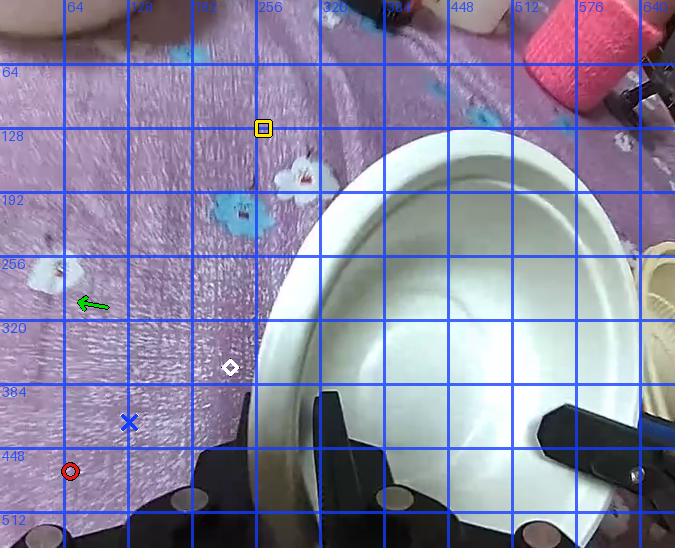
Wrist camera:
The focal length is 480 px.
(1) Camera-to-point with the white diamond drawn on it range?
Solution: Roughly 5.8 inches
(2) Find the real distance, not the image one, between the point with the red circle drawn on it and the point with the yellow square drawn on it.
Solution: Roughly 6.1 inches
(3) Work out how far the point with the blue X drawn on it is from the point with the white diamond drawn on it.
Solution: Roughly 1.5 inches
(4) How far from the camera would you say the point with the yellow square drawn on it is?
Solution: Roughly 7.9 inches
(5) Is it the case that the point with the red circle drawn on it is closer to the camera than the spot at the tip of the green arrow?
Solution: Yes
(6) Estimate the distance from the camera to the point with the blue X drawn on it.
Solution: Roughly 5.0 inches
